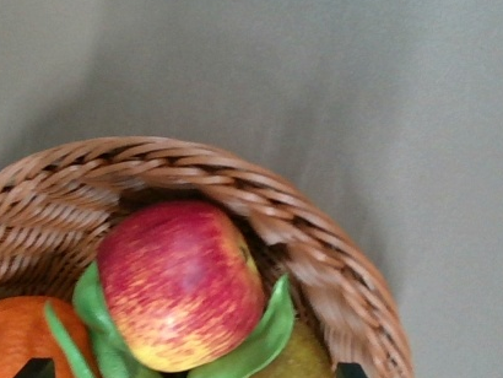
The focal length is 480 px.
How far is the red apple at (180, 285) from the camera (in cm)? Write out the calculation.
Real span ≈ 6.8 cm
Opposite edges: (146, 208), (213, 358)
Apparent span = √((213 − 146)² + (358 − 208)²) = 164 px
Depth = focal length × real span / apparent span = 480 × 6.8 / 164 = 19.9 cm
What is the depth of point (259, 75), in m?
0.245
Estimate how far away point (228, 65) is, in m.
0.246
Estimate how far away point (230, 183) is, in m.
0.193
